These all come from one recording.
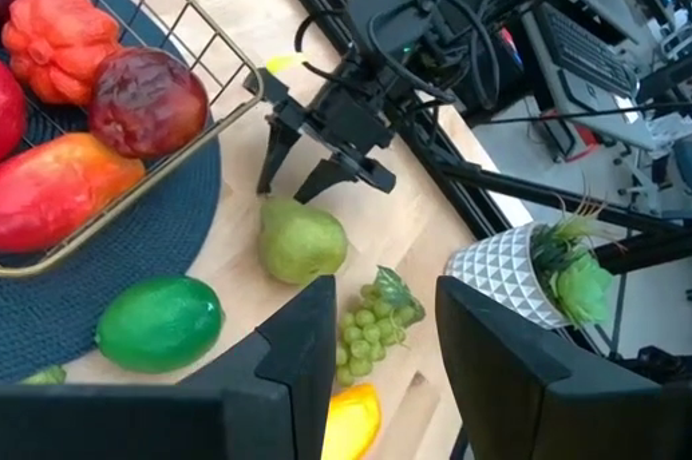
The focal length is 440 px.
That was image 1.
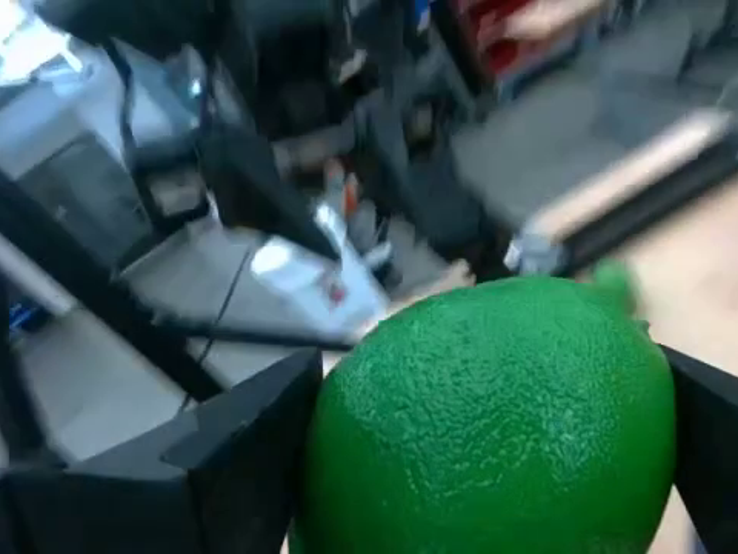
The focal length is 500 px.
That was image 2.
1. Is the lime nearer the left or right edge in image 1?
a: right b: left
b
